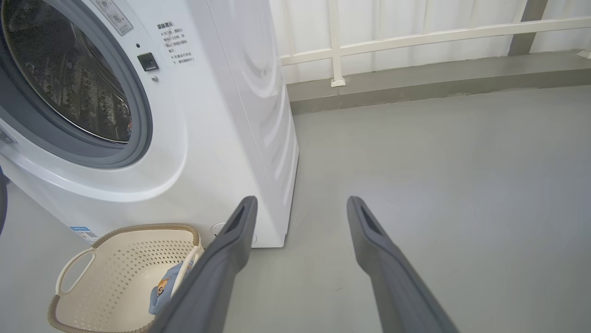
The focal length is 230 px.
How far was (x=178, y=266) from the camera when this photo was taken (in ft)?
1.566

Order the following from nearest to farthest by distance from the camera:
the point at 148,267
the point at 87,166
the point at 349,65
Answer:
the point at 87,166 → the point at 148,267 → the point at 349,65

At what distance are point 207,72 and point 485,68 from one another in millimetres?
1231

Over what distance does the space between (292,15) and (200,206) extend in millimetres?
928

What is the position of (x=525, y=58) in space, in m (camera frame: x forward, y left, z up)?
(1.014, -1.044, 0.483)

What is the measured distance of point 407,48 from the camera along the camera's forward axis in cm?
114.6

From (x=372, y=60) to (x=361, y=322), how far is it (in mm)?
1173

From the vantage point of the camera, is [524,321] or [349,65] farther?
[349,65]

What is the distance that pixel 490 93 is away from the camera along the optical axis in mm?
953

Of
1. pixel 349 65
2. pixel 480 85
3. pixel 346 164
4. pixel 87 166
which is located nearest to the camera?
pixel 87 166

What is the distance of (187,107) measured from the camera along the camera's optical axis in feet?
1.057

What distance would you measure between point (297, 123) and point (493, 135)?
72.1 cm

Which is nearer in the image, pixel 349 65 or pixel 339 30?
pixel 339 30

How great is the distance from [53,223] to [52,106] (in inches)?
25.02

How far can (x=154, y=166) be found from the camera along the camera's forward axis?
425 millimetres

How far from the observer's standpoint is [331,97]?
1062mm

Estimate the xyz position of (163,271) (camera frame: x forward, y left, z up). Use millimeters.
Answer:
(571, 337, -271)

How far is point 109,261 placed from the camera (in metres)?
0.518

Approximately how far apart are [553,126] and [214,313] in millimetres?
1093

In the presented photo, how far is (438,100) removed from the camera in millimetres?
992

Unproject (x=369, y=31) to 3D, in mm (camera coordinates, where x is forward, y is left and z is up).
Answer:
(1034, -324, 598)

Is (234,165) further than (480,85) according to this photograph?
No

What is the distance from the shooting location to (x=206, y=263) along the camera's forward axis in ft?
0.228
